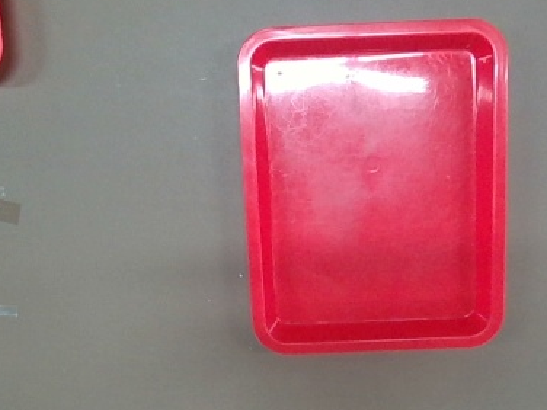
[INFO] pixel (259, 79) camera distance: 58.1 centimetres
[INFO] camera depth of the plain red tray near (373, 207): 59.5 centimetres
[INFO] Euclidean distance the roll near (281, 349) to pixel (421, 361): no roll visible
